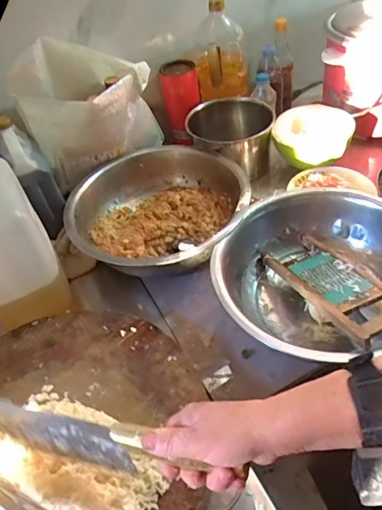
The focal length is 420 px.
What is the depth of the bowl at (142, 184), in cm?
82.0
